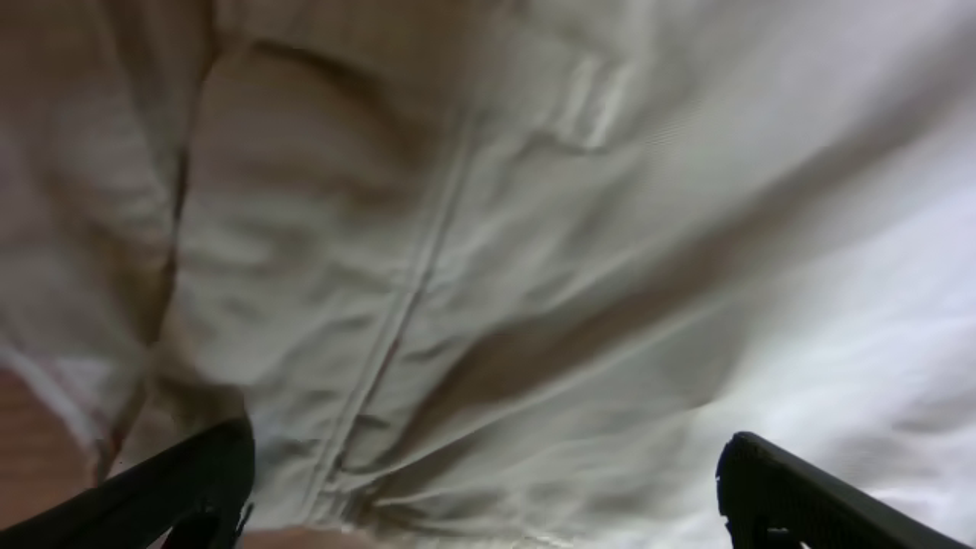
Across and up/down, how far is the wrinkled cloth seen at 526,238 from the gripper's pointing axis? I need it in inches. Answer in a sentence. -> Move 0.3 inches to the right and 1.4 inches up.
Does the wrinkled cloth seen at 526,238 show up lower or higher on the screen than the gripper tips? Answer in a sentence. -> In the picture, the wrinkled cloth seen at 526,238 appears higher than the gripper tips.
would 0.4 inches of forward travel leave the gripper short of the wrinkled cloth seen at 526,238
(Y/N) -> Y
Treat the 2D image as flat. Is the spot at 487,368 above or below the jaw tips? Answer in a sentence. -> In the 2D image, the spot at 487,368 is above the jaw tips.
